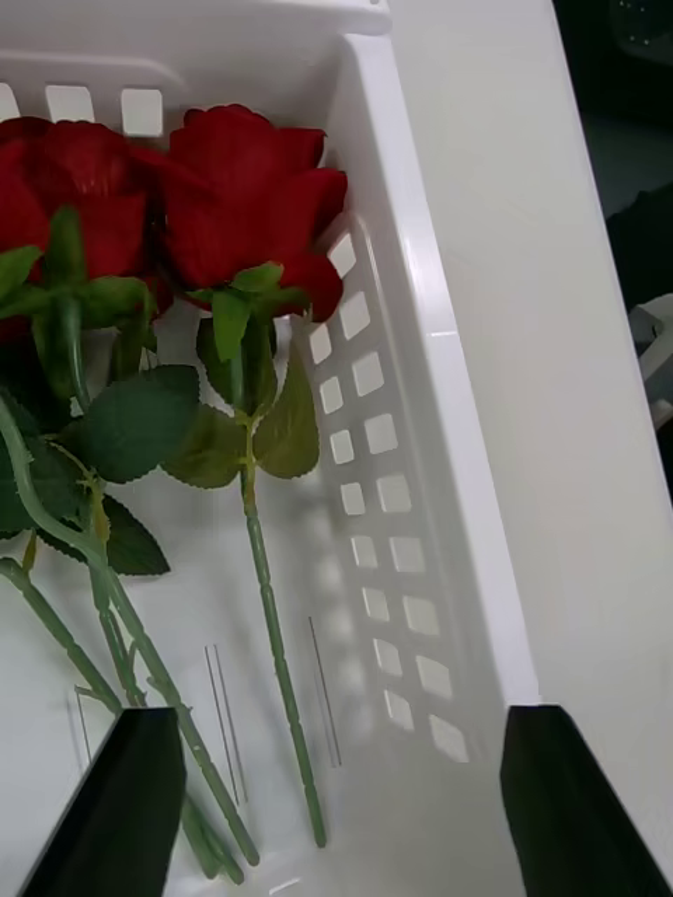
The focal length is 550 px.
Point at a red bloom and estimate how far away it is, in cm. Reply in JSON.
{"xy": [225, 191], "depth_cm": 18.2}
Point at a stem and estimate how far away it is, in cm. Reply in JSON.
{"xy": [255, 537], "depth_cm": 24.3}
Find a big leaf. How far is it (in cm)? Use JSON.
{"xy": [288, 440], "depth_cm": 21.0}
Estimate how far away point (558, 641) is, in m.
0.317
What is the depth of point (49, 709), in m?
0.228
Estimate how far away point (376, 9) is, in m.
0.191
